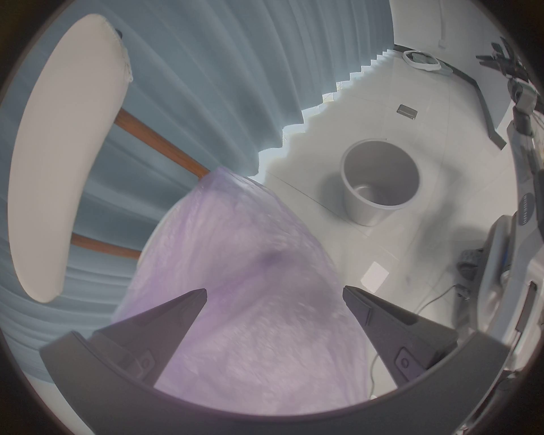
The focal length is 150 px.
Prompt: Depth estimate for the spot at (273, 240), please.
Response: About 6.0 in.

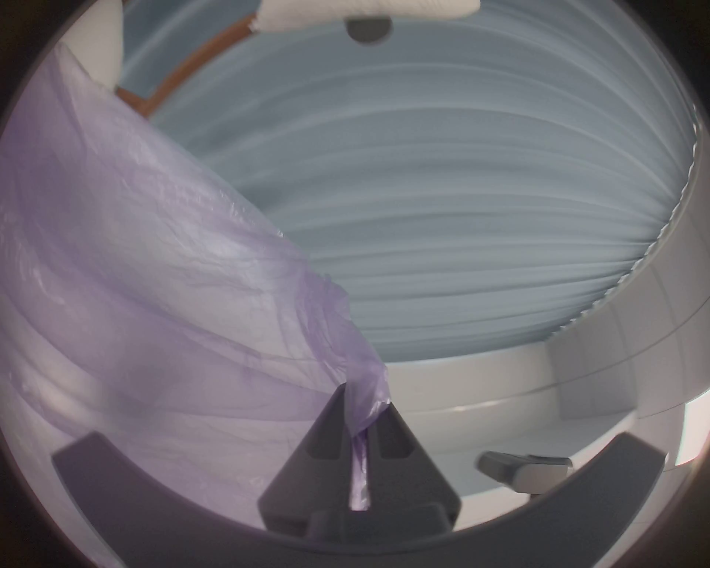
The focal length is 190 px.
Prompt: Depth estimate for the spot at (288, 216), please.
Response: About 23.8 in.

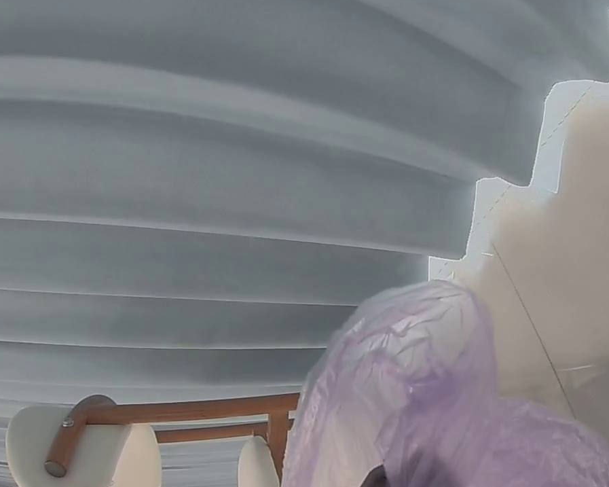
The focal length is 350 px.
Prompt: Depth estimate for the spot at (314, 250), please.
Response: About 27.2 in.

